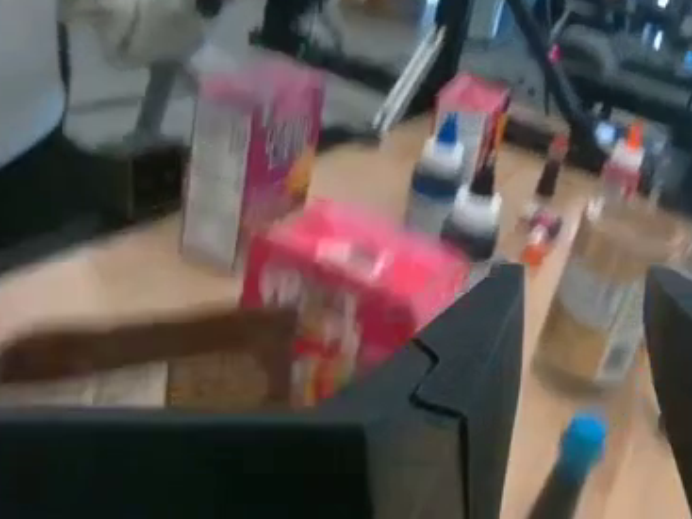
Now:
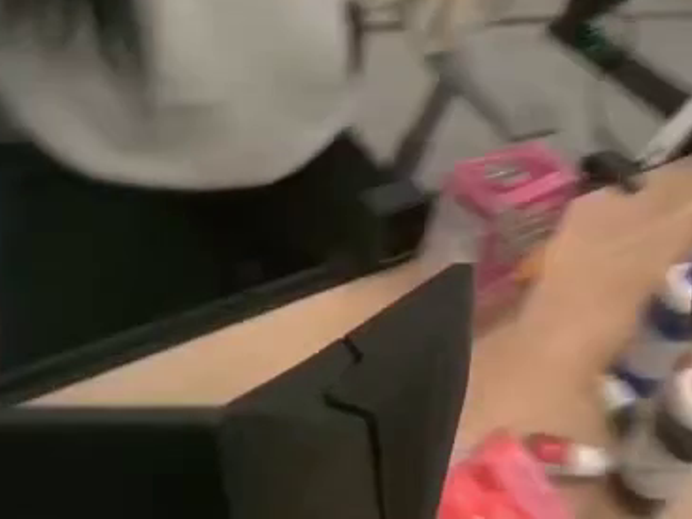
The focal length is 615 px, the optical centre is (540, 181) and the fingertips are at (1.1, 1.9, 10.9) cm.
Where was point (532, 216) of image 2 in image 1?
[291, 115]
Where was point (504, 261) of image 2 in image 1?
[274, 162]
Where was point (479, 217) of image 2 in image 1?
[242, 112]
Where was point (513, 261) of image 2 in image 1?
[283, 163]
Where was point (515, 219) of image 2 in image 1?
[277, 112]
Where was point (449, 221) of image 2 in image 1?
[213, 127]
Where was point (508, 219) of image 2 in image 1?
[270, 112]
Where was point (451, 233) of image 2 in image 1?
[216, 140]
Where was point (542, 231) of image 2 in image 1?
[303, 139]
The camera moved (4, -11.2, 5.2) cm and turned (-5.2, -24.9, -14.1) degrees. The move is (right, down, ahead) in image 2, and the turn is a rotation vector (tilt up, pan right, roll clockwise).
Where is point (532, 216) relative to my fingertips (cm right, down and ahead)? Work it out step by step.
In image 1: (291, 115)
Lens distortion: small
Without the rotation = (291, 115) rotated by (5.2, 24.9, 14.1) degrees = (595, 40)
Disparity in y = 40 − 216 = -176 px
Pixels from centre = 40 − 181 = -141 px
Depth = (focal length × move down − pixels from centre × move ahead) ÷ disparity = (615 × (-11.2) − (-141) × 5.2) ÷ (-176) = (-6888 − (-733.2)) ÷ (-176) = -6154.8 ÷ (-176) = 35.0 cm
Right of the camera = (x − centre x) × depth ÷ focal length = (532 − 540) × 35.0 ÷ 615 = -0.5 cm
Down from the camera = (y − centre y) × depth ÷ focal length = (216 − 181) × 35.0 ÷ 615 = 2.0 cm
From the fingertips = (right, down, depth) − fingertips = (-0.5, 2.0, 35.0) − (1.1, 1.9, 10.9) = (-1.6, 0.1, 24.1) cm
Is that point where the fingertips would close? no
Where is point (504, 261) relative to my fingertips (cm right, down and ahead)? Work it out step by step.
In image 1: (274, 162)
Lens distortion: small
Without the rotation = (274, 162) rotated by (5.2, 24.9, 14.1) degrees = (571, 81)
Disparity in y = 81 − 261 = -180 px
Pixels from centre = 81 − 181 = -100 px
Depth = (focal length × move down − pixels from centre × move ahead) ÷ disparity = (615 × (-11.2) − (-100) × 5.2) ÷ (-180) = (-6888 − (-520)) ÷ (-180) = -6368 ÷ (-180) = 35.4 cm
Right of the camera = (x − centre x) × depth ÷ focal length = (504 − 540) × 35.4 ÷ 615 = -2.1 cm
Down from the camera = (y − centre y) × depth ÷ focal length = (261 − 181) × 35.4 ÷ 615 = 4.6 cm
From the fingertips = (right, down, depth) − fingertips = (-2.1, 4.6, 35.4) − (1.1, 1.9, 10.9) = (-3.2, 2.7, 24.5) cm
Is that point where the fingertips would close? no
